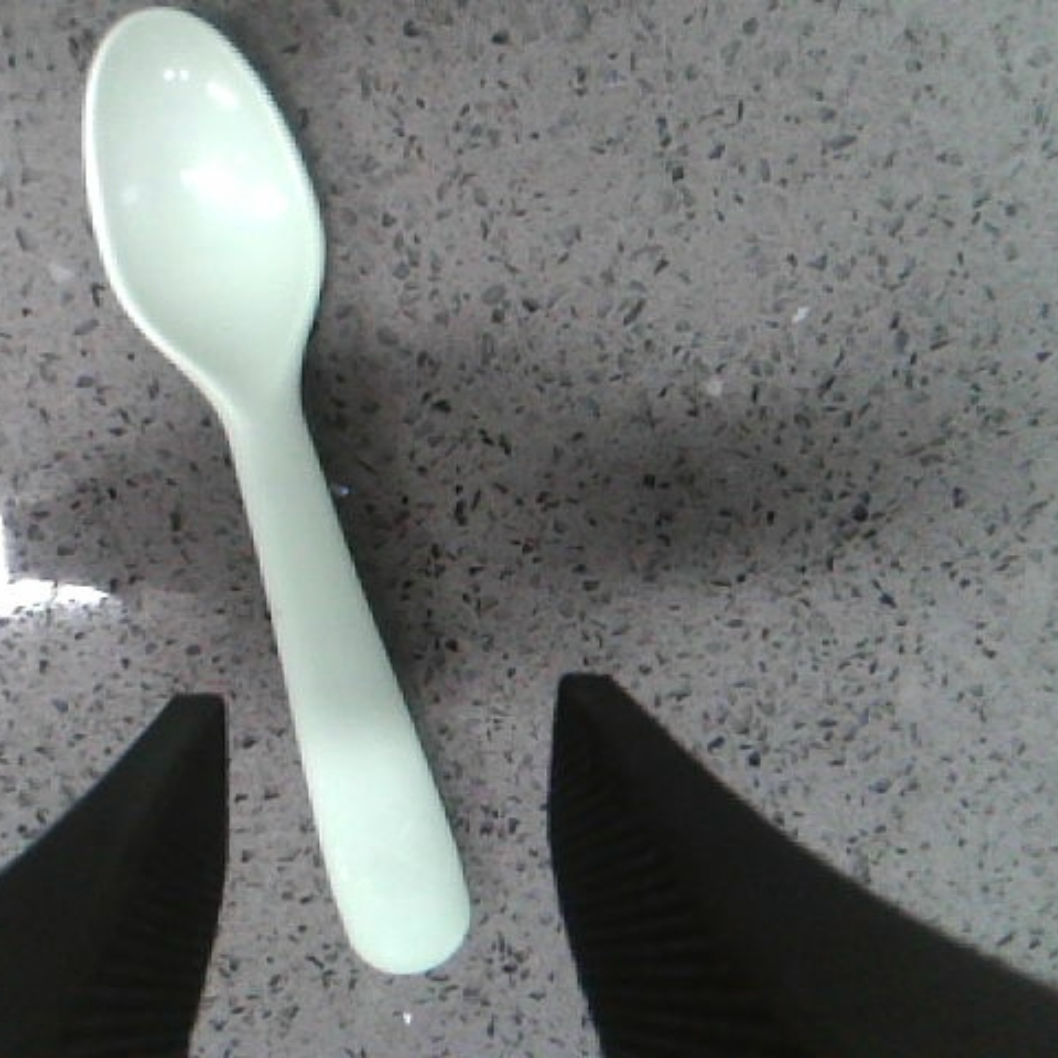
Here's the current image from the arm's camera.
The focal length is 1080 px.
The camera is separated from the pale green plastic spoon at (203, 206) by sixteen centimetres.
